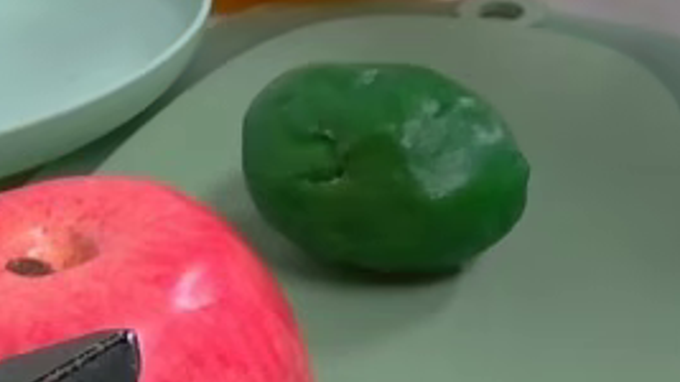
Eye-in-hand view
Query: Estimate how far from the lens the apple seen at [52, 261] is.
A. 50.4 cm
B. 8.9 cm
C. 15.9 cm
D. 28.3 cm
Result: C. 15.9 cm
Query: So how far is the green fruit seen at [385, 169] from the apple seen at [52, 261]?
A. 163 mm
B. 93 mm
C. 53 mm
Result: B. 93 mm
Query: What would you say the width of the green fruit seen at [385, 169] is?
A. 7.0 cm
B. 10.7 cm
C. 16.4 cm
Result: A. 7.0 cm
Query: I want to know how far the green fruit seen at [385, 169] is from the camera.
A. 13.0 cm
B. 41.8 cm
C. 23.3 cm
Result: C. 23.3 cm
